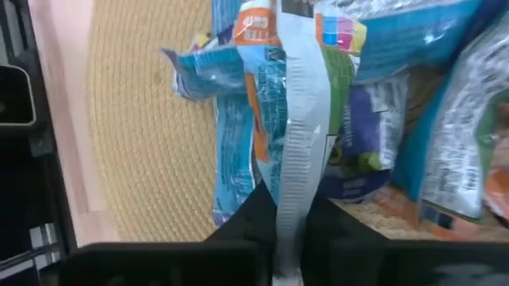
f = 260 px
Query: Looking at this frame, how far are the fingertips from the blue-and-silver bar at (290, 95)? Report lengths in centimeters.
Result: 5 centimeters in a straight line.
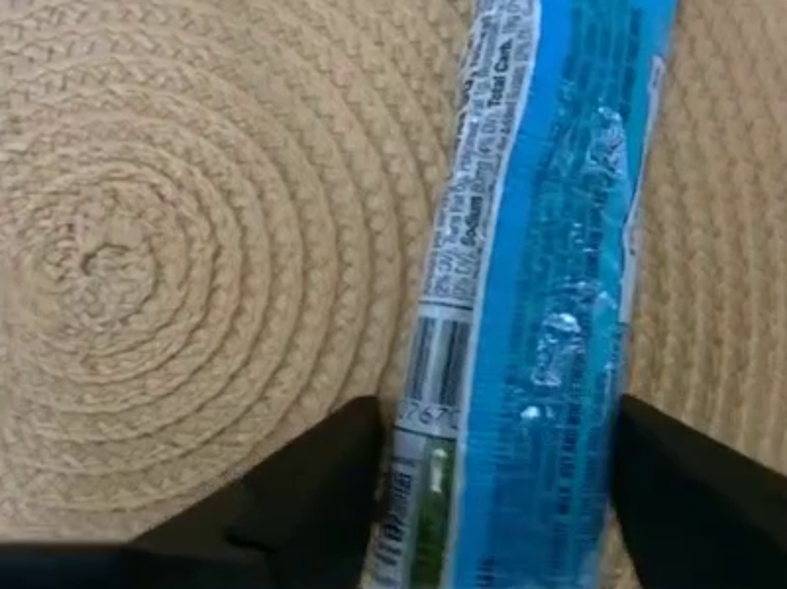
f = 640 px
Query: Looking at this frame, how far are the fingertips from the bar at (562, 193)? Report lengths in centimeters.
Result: 4 centimeters in a straight line.
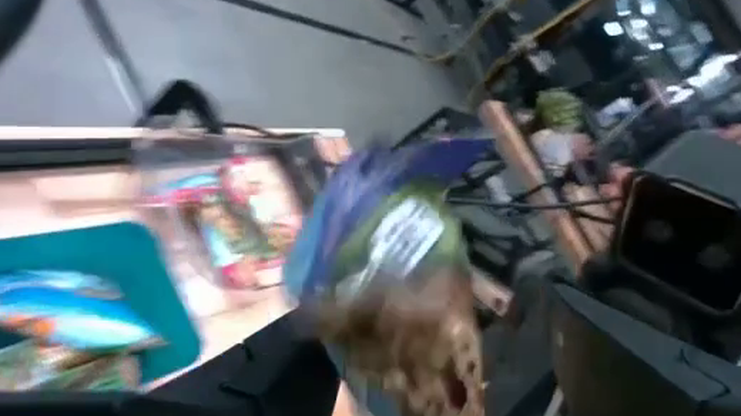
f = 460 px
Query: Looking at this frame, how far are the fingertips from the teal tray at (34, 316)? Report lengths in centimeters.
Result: 32 centimeters in a straight line.
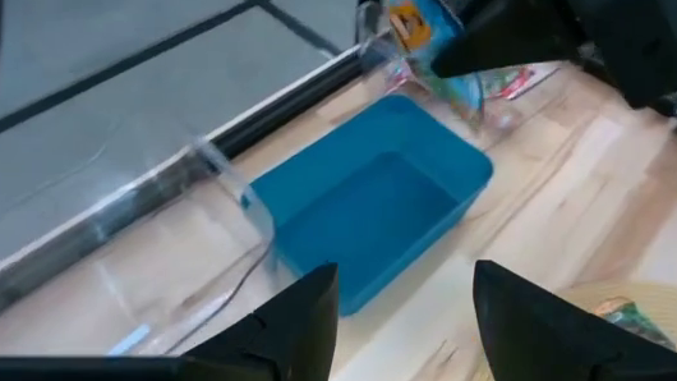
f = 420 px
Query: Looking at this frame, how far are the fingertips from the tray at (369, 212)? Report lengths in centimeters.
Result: 29 centimeters in a straight line.
